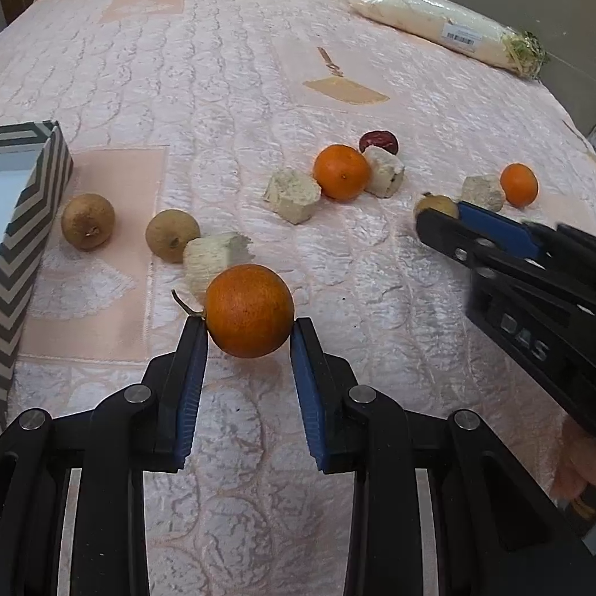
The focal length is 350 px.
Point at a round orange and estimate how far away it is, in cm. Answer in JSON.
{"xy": [342, 172], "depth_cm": 18.6}
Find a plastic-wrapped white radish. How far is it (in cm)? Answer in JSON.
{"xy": [443, 22], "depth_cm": 34.1}
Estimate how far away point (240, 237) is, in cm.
15.1
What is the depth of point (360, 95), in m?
0.271
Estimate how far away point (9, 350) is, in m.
0.127
